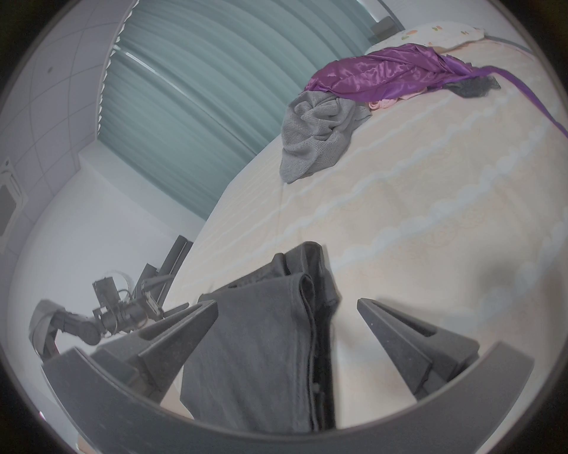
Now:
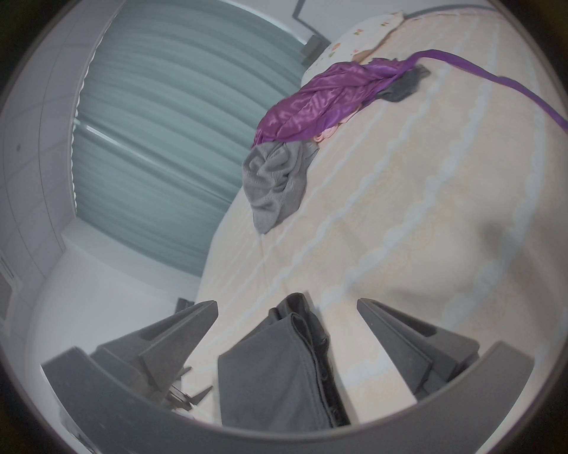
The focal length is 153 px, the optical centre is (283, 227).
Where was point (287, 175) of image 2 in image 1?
[332, 127]
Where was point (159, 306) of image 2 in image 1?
[159, 239]
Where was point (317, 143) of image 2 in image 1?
[371, 109]
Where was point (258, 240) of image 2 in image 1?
[279, 189]
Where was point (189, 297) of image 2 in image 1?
[189, 237]
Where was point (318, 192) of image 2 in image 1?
[363, 152]
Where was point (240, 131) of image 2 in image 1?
[285, 87]
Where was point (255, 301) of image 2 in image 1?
[259, 247]
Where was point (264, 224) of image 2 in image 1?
[291, 172]
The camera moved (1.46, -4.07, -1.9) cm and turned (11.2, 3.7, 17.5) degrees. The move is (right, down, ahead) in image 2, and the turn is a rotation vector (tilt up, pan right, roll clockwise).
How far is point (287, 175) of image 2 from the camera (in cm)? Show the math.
In image 1: (332, 127)
Lens distortion: too large to triangulate
Depth by eye: about 29.1 cm
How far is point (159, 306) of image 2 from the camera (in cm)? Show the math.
In image 1: (159, 239)
Lens distortion: too large to triangulate
Depth by eye: about 170.9 cm
